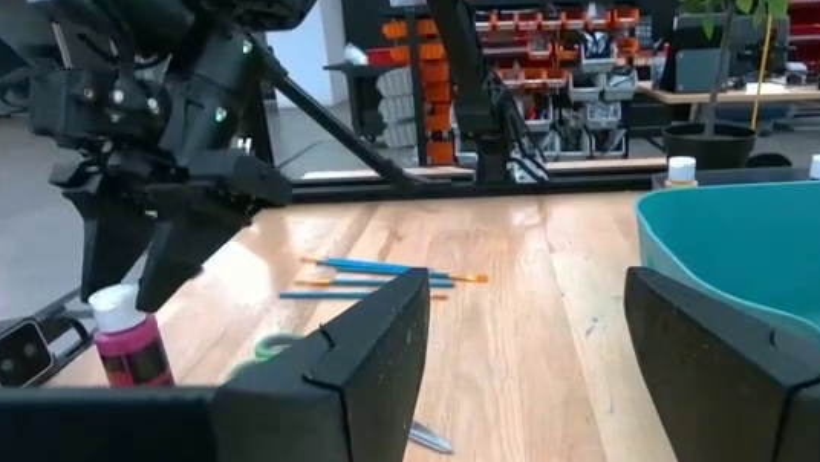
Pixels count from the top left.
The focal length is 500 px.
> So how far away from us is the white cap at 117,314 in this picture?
25.9 cm
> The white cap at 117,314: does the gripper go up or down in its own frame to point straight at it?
Down
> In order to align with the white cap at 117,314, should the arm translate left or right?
Left
